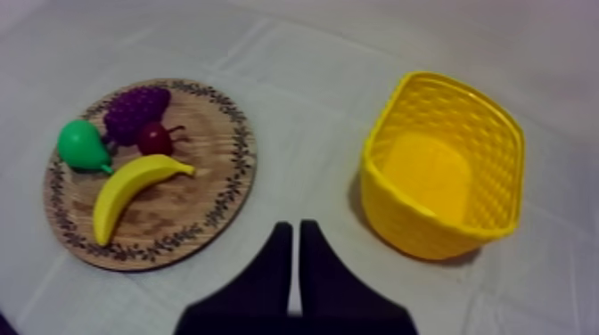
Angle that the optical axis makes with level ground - 55 deg
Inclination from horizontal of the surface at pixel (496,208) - 76 deg
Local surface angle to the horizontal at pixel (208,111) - 9 deg
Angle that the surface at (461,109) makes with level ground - 84 deg
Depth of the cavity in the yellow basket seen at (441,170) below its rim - 10.5 cm
